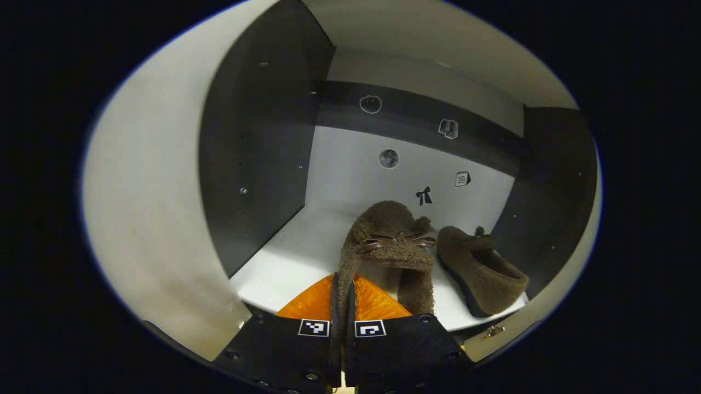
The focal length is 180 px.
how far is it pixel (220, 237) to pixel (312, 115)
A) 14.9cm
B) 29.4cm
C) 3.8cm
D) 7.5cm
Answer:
B
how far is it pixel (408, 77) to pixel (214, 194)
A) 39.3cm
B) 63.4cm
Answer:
A
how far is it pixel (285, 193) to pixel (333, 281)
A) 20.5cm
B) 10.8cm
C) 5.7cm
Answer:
A
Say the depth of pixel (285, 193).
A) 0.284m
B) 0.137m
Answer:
A
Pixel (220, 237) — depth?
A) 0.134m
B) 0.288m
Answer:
A
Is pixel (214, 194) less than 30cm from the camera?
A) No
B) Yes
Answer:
B
